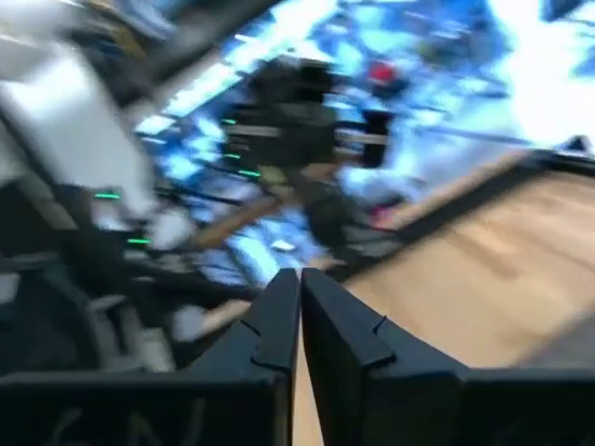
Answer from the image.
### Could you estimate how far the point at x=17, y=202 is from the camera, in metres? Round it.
2.18

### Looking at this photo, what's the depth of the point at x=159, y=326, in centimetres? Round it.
73

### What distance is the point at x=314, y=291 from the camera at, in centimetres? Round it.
9

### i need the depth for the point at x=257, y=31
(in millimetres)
3453

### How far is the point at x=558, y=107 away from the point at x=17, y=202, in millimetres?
3546

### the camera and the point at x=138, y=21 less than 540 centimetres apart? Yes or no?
Yes.

